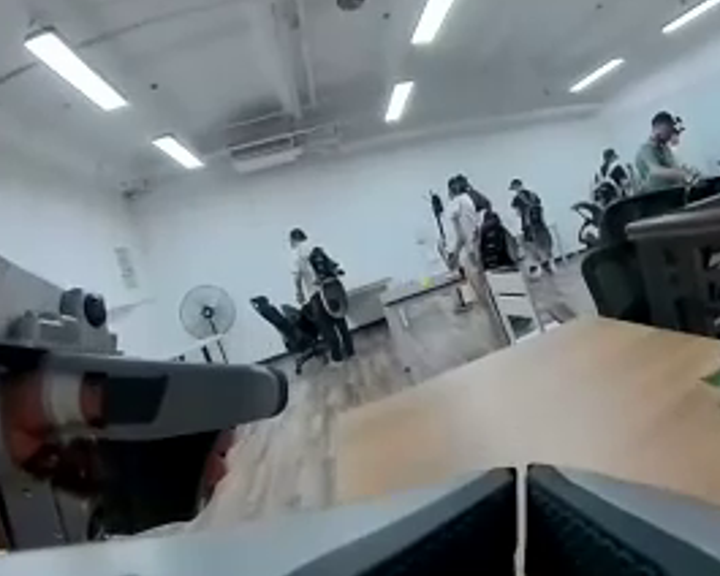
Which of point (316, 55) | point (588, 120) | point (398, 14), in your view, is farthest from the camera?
point (588, 120)

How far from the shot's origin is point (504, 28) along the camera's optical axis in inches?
172.82

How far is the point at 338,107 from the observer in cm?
581.0

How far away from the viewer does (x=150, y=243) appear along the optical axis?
602.0 cm

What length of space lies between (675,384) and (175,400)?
740mm

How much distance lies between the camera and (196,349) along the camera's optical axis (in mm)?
5655

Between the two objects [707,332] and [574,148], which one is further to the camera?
[574,148]

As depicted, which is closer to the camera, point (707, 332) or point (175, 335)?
point (707, 332)

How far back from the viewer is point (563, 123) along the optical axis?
221.57 inches

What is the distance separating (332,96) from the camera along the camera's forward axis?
5696mm

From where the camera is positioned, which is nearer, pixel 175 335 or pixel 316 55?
pixel 316 55

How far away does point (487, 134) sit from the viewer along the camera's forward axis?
5.848m

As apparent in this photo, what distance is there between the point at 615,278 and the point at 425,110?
5.293 m

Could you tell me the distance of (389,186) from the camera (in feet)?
19.907

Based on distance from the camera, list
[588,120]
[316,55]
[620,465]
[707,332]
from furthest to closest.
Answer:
[588,120] > [316,55] > [707,332] > [620,465]

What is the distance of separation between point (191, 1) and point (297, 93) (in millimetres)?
2306

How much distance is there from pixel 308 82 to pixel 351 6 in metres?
2.572

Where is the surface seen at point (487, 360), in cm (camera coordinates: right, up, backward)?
(34.8, -20.8, -111.9)

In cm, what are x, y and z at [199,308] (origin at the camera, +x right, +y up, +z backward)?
(-222.6, -28.3, -600.7)

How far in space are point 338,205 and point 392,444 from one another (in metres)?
5.487

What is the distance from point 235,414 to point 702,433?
1.941ft

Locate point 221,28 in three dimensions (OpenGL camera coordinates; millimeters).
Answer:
(-1408, 2271, -3555)

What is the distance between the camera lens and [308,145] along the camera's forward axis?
19.213 feet
